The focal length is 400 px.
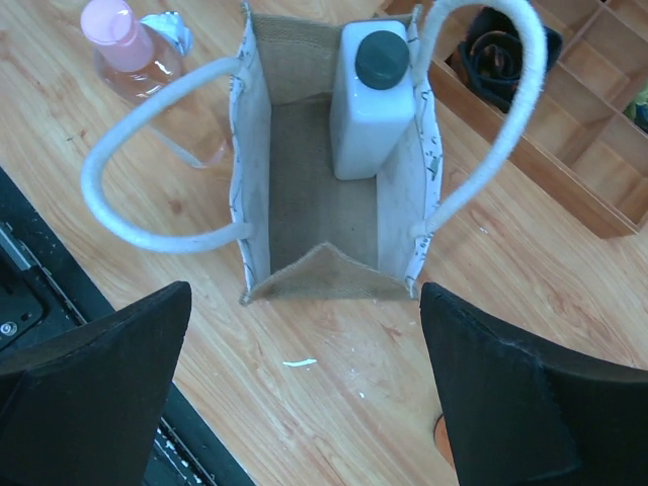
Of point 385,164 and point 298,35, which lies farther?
point 385,164

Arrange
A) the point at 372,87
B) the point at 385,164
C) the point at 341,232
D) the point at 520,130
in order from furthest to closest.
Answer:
the point at 341,232
the point at 385,164
the point at 372,87
the point at 520,130

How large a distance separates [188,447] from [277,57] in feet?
1.25

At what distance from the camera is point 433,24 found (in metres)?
0.23

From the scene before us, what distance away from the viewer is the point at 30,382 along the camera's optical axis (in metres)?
0.07

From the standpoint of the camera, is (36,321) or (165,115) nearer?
(165,115)

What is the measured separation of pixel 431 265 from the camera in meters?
0.42

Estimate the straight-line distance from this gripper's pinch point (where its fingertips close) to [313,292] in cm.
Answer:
22.9

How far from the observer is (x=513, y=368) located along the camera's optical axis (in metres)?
0.08

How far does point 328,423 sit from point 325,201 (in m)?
0.23

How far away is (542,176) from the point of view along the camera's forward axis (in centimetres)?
42.0

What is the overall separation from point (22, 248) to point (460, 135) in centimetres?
49.1

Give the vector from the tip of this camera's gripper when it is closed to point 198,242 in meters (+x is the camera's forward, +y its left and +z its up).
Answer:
(0.077, 0.064, 0.018)

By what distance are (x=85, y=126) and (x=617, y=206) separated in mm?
591

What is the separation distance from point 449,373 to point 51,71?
1.674ft

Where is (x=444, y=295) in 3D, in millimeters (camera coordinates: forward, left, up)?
(126, -40, -17)

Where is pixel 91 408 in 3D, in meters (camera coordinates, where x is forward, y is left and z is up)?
(0.086, 0.051, -0.037)

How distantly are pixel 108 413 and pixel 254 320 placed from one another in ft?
1.04

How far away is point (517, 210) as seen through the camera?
43.2 centimetres

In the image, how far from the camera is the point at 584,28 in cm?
40.7

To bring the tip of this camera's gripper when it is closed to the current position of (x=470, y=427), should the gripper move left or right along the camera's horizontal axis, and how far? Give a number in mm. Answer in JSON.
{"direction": "right", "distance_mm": 45}

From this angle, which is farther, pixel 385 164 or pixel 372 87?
pixel 385 164

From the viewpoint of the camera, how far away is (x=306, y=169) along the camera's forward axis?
0.42 meters

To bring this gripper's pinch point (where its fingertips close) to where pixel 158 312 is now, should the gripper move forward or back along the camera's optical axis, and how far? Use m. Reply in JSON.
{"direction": "back", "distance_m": 0.028}

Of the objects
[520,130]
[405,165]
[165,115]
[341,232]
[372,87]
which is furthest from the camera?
[341,232]

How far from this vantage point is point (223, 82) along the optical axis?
43.5cm

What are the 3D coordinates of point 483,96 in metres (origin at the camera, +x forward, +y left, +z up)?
(0.377, -0.156, 0.138)
